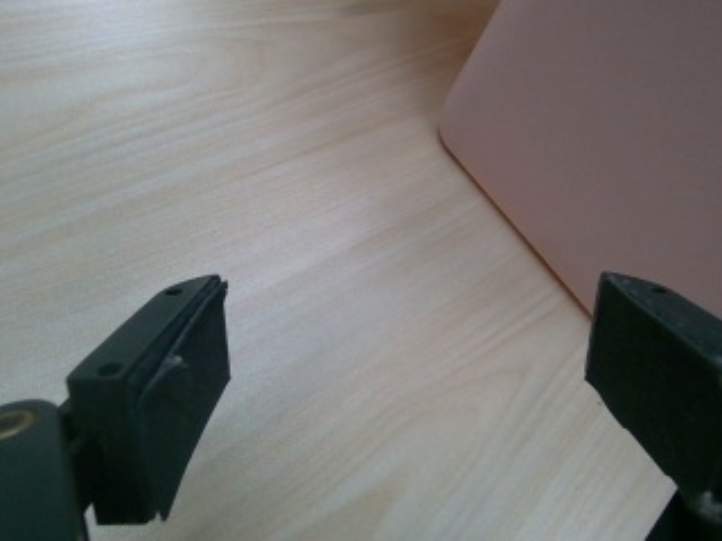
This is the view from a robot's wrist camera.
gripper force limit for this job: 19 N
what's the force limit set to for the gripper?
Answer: 19 N
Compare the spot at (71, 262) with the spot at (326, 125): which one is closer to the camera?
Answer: The spot at (71, 262)
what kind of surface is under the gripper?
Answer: light wood-grain surface
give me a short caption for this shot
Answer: an open black gripper above a pale wood-look surface beside a smooth pinkish object.
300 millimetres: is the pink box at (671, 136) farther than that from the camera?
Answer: No
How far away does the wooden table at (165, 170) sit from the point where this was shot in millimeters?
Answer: 167 millimetres
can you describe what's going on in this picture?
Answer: two dark gripper fingers are held open over a pale surface with a wood grain. a plain pinkish object with a rounded corner sits at the upper right, partly out of frame. the space between the fingers is empty.
